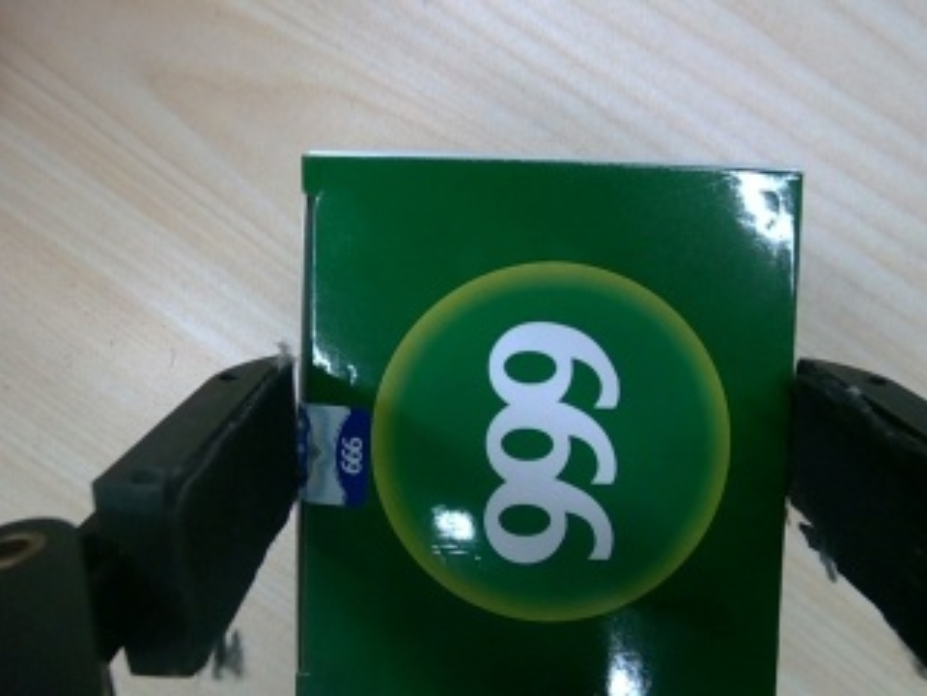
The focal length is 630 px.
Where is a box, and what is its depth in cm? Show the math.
Position in the image: (548, 300)
Endpoints: (301, 424), (785, 431)
Size in pixels = √((785 - 301)² + (431 - 424)²) = 484 px
Real size ≈ 6.7 cm
Depth = focal length · real size / size in pixels = 630 · 6.7 / 484 = 8.7 cm
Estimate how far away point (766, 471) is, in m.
0.087
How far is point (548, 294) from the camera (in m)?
0.085
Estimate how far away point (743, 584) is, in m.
0.088
